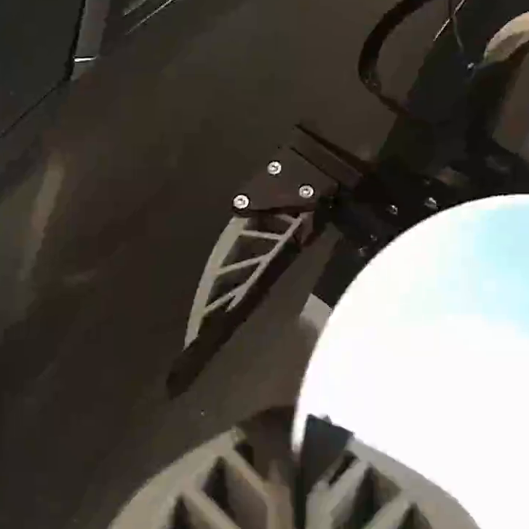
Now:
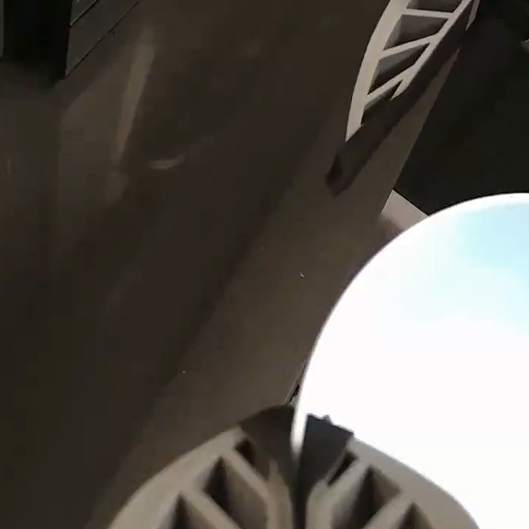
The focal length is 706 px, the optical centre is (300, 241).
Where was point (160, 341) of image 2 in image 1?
[52, 486]
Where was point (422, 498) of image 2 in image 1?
on the gripper
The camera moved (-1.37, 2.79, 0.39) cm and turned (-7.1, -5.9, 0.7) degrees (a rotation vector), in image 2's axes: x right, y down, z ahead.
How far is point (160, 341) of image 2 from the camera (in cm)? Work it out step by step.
Match in image 1: (52, 486)
Lens distortion: too large to triangulate
Depth: about 36.3 cm
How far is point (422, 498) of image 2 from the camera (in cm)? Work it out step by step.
Match in image 1: it moves with the camera, so can't triangulate
Depth: about 9.0 cm
